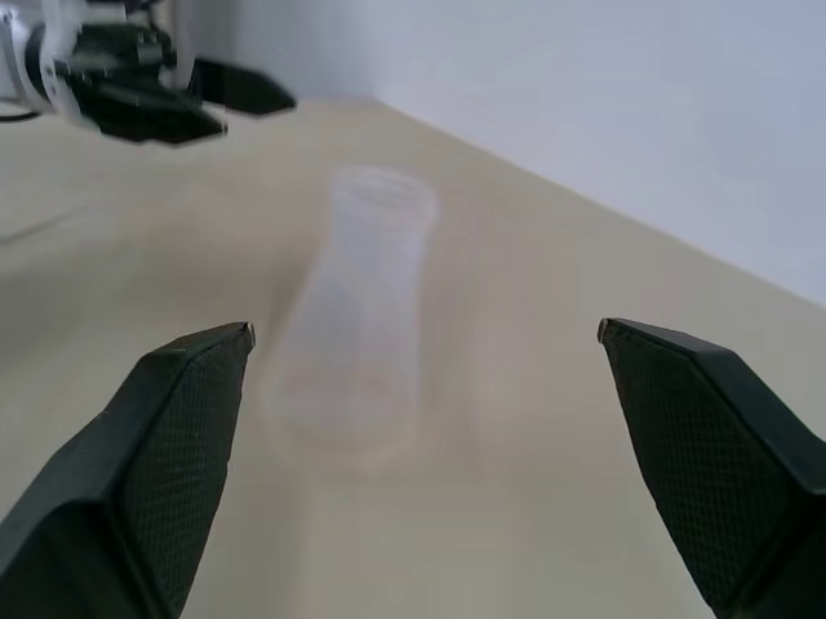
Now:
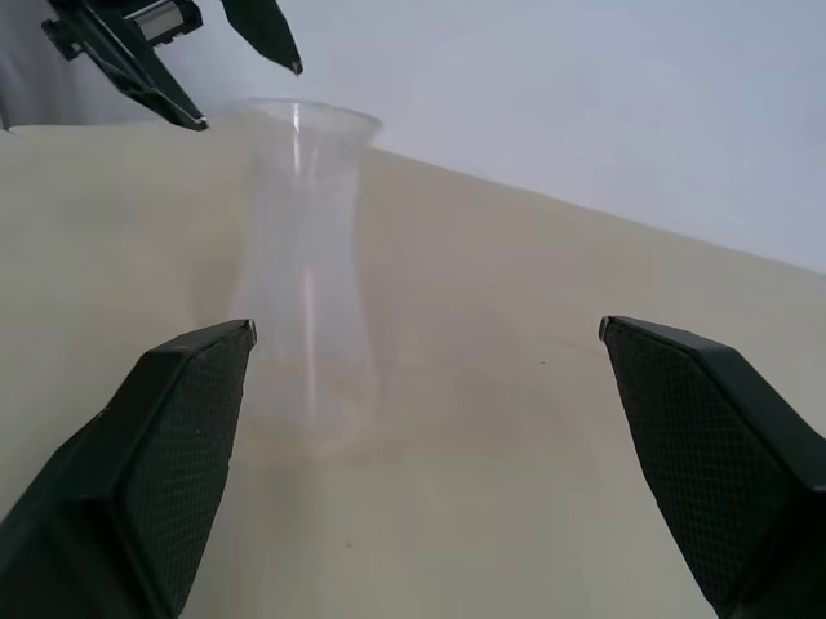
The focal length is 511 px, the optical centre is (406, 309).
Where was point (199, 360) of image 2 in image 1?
on the gripper
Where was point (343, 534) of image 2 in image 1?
[362, 542]
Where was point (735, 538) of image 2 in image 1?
on the gripper
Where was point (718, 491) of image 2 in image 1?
on the gripper
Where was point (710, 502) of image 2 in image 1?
on the gripper
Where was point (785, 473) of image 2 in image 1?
on the gripper
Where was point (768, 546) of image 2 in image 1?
on the gripper
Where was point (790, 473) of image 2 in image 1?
on the gripper
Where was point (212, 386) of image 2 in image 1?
on the gripper
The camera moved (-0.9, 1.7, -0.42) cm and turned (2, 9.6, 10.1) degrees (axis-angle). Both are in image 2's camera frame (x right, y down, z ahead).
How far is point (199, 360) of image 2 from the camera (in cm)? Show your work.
Match in image 1: it moves with the camera, so can't triangulate
Depth by eye: about 7.4 cm
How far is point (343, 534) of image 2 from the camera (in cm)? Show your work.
Match in image 1: (362, 542)
Lens distortion: small
With the camera's turn undone = (362, 542) rotated by (-2, -9.6, -10.1) degrees = (318, 581)
Shift in y = 581 - 534 = 47 px
Pixels from centre = 581 - 309 = 272 px
Depth = (focal length * move down - pixels from centre * move ahead) / shift = (511 * 1.7 - 272 * (-0.42)) / 47 = (868.7 - (-114.24)) / 47 = 982.94 / 47 = 20.9 cm
